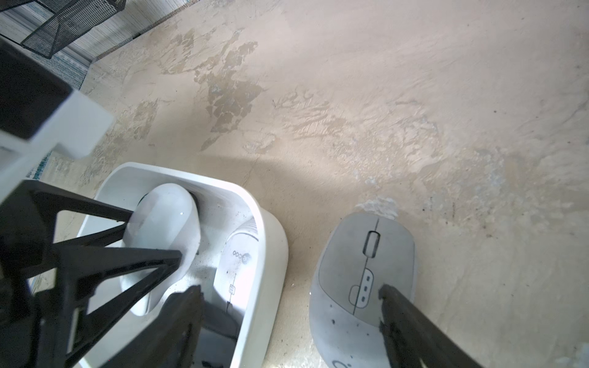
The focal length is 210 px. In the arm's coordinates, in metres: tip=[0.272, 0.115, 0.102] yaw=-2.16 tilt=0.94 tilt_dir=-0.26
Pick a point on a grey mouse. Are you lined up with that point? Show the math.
Grey mouse: at (367, 258)
Spot straight below the gripper: (323, 293)
Error right in the picture ≈ 0.030 m
Error up in the picture ≈ 0.020 m
Picture right, in the arm's axes = (cos(yaw), sin(yaw)) = (cos(-2.16), sin(-2.16)) = (-0.556, -0.831)
Picture up, in the arm's axes = (-sin(yaw), cos(yaw)) = (0.831, -0.556)
Move = error right · picture right + error up · picture up = 0.030 · (-0.556, -0.831) + 0.020 · (0.831, -0.556) = (0.000, -0.036) m
New position = tip + move = (0.272, 0.115) + (0.000, -0.036) = (0.272, 0.079) m
Length of the move = √(0.000² + (-0.036)²) = 0.036 m
Lined up (within 0.02 m)? 0.036 ≥ 0.02, so no
